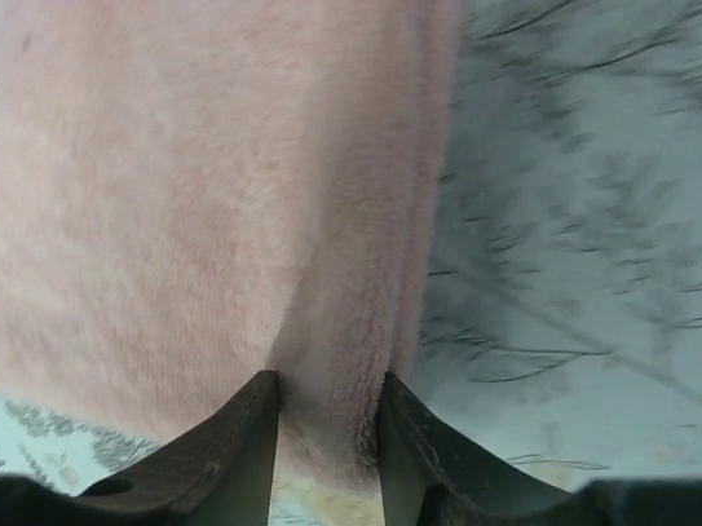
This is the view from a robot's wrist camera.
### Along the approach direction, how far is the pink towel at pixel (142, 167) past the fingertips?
Approx. 4.8 cm.

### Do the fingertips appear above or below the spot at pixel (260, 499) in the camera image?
Above.

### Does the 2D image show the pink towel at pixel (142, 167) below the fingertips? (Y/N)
N.

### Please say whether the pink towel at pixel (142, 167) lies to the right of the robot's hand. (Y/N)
N

